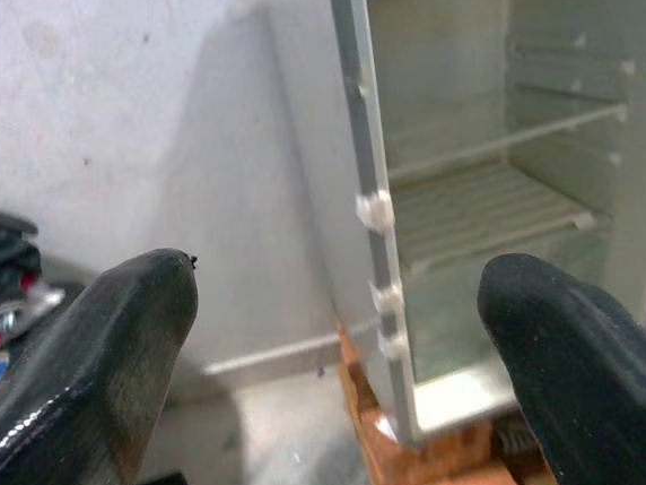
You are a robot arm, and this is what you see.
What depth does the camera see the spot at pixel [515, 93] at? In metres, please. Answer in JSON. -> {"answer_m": 0.834}
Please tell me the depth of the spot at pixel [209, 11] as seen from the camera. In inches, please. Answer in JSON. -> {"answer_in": 30.1}
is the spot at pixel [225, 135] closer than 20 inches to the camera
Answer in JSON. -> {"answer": false}
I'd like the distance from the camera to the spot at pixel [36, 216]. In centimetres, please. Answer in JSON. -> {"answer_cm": 85.7}
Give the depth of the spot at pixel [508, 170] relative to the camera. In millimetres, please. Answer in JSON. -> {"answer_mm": 872}
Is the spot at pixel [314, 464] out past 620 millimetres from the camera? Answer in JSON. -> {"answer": true}
